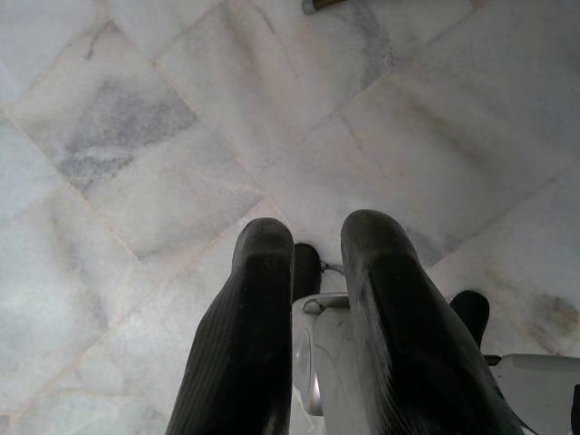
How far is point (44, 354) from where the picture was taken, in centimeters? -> That's 65.7 centimeters.
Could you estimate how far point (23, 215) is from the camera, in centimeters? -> About 65.2 centimeters from the camera.
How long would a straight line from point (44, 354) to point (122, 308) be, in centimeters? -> Straight line: 16.3 centimeters.
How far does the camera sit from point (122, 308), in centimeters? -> It's 65.6 centimeters away.
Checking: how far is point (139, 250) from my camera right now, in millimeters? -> 654 millimeters, roughly.
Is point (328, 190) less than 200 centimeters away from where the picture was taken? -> Yes.
